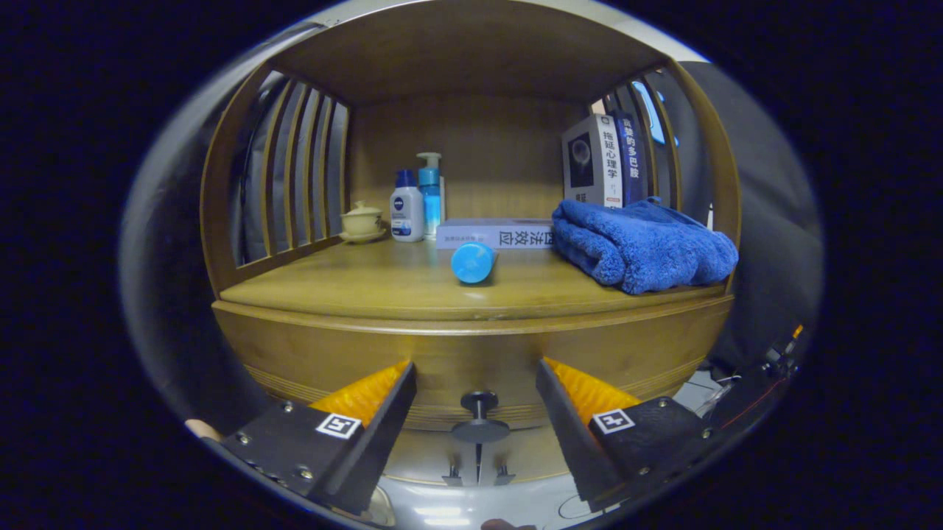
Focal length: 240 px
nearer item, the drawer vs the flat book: The drawer
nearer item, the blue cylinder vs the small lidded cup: The blue cylinder
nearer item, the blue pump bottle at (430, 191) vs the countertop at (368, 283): The countertop
